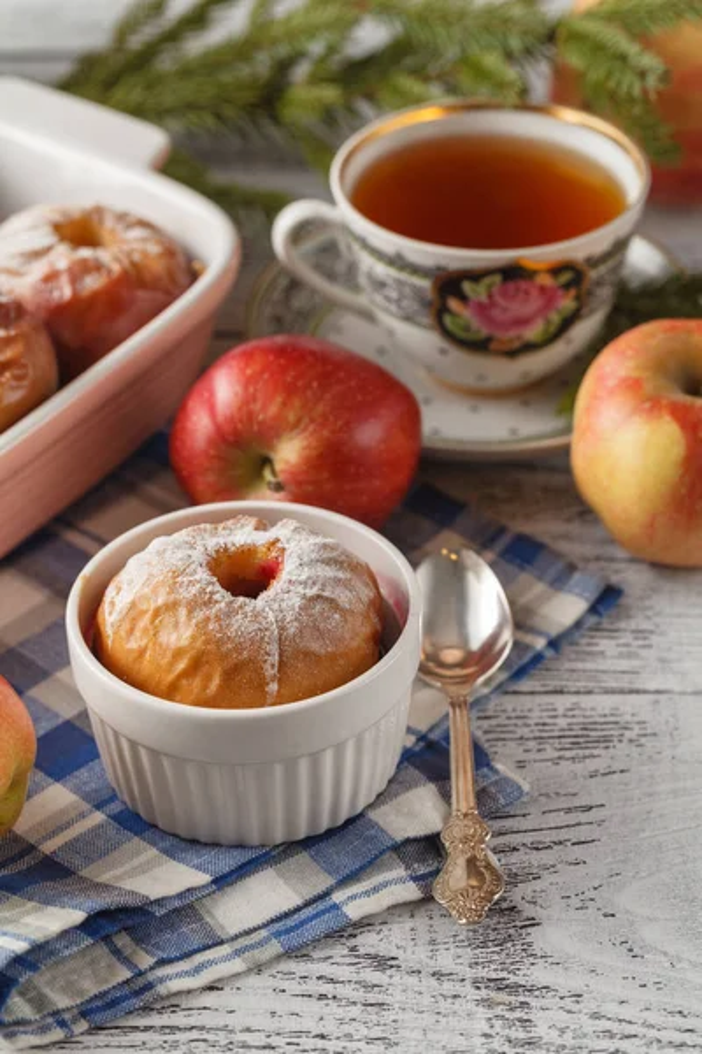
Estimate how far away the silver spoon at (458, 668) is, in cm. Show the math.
Edge pixels: (462, 547), (474, 923)
Real span across the view ≈ 10.1 cm
Apparent span = √((474 − 462)² + (923 − 547)²) = 376 px
Focal length ≈ 2530 px
Distance from the camera = focal length × real span ÷ apparent span = 2530 × 10.1 ÷ 376 = 68.0 cm
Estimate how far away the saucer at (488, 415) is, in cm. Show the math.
Edge pixels: (250, 305), (675, 272)
Real span across the view ≈ 13.2 cm
Apparent span = √((675 − 250)² + (305 − 272)²) = 426 px
Distance from the camera = focal length × real span ÷ apparent span = 2530 × 13.2 ÷ 426 = 78.4 cm
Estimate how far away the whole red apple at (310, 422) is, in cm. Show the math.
Edge pixels: (169, 434), (420, 434)
Real span across the view ≈ 7.1 cm
Apparent span = 420 − 169 = 251 px
Distance from the camera = focal length × real span ÷ apparent span = 2530 × 7.1 ÷ 251 = 71.6 cm
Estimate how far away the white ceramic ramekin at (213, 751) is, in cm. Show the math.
Edge pixels: (68, 654), (420, 654)
Real span across the view ≈ 8.7 cm
Apparent span = 420 − 68 = 352 px
Distance from the camera = focal length × real span ÷ apparent span = 2530 × 8.7 ÷ 352 = 62.5 cm
